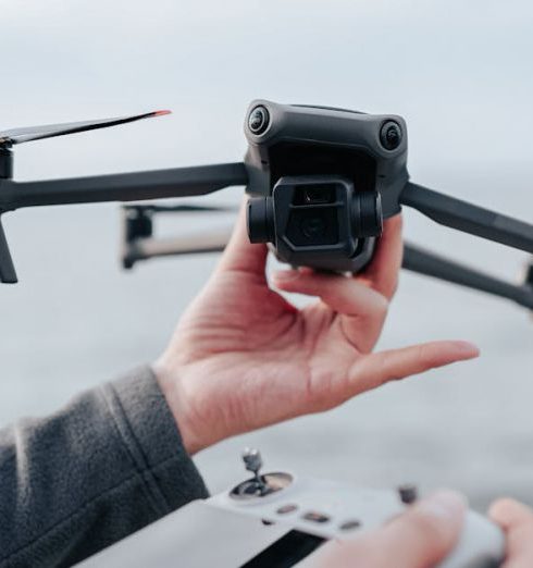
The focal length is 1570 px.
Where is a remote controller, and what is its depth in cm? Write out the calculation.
Pixel: (282, 526)
Endpoints: (83, 565), (491, 522)
Size in the image = √((491 - 83)² + (565 - 522)²) = 410 px
True size ≈ 16.7 cm
Depth = focal length × true size / size in the image = 1570 × 16.7 / 410 = 63.9 cm
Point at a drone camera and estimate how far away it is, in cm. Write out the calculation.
Pixel: (315, 220)
Endpoints: (248, 218), (381, 221)
Size in the image = √((381 - 248)² + (221 - 218)²) = 133 px
True size ≈ 5.8 cm
Depth = focal length × true size / size in the image = 1570 × 5.8 / 133 = 68.5 cm
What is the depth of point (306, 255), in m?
0.694
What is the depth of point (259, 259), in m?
0.987
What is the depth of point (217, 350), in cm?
97.3
